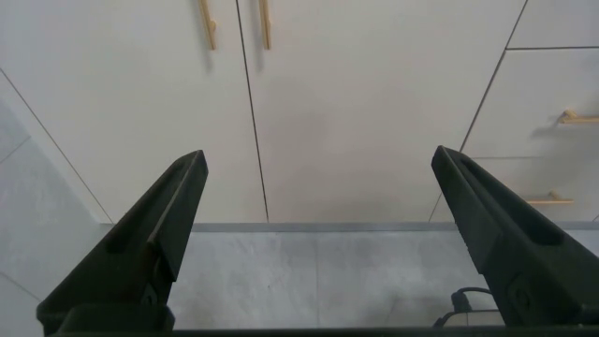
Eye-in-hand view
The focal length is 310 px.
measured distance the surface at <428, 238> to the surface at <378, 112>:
46.0 cm
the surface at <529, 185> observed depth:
67.1 cm
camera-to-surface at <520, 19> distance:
43.4 cm
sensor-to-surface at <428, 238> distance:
82.8 cm
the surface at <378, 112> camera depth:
53.6 cm
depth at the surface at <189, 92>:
50.3 cm
